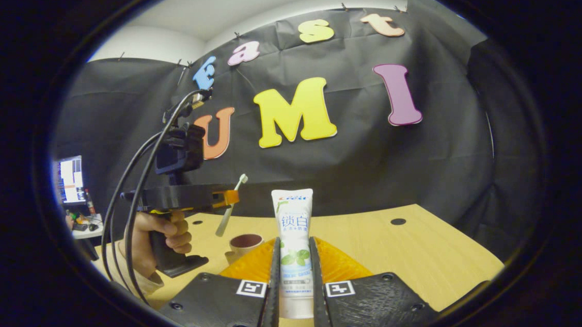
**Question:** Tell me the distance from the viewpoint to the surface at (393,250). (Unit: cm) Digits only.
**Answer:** 28.1

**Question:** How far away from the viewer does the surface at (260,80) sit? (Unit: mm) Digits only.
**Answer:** 772

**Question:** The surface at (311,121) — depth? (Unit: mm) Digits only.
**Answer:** 664

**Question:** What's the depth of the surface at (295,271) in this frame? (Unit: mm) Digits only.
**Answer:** 93

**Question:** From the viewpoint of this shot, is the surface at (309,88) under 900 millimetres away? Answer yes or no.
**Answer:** yes

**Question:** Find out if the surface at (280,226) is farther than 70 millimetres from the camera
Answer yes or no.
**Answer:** yes

